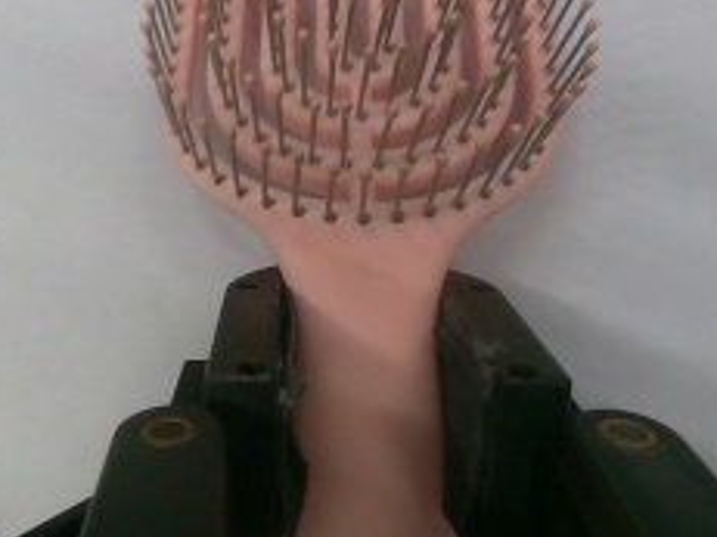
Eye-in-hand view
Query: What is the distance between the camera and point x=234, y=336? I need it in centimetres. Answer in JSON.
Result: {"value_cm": 8.0}
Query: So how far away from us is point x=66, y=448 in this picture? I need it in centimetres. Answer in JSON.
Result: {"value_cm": 11.5}
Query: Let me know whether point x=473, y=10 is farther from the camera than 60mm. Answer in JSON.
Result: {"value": true}
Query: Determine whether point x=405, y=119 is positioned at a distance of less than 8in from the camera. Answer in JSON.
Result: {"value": true}
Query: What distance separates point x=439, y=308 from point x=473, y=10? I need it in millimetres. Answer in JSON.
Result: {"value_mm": 44}
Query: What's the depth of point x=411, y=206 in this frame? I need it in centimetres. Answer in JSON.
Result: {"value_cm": 9.4}
